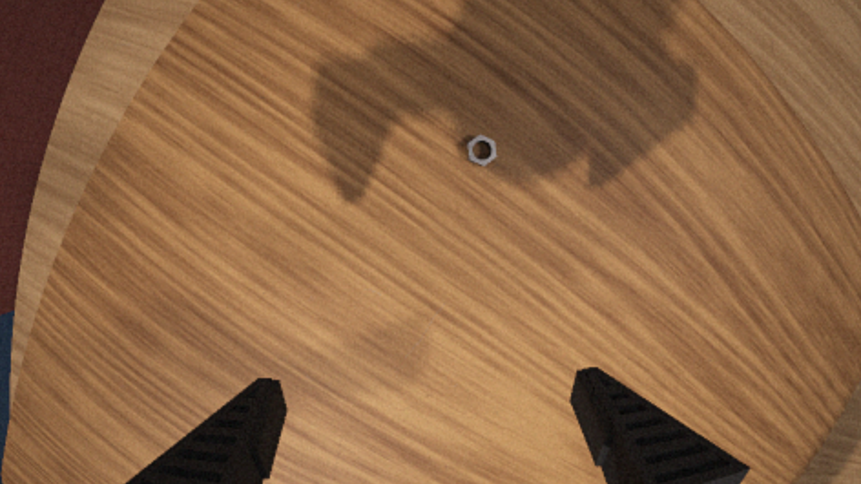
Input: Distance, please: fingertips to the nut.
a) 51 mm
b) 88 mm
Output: b) 88 mm
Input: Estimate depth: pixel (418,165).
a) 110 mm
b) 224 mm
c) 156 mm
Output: c) 156 mm
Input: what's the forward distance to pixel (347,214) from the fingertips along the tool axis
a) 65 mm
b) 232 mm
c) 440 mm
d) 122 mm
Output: a) 65 mm
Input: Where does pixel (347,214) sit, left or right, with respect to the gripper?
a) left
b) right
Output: a) left
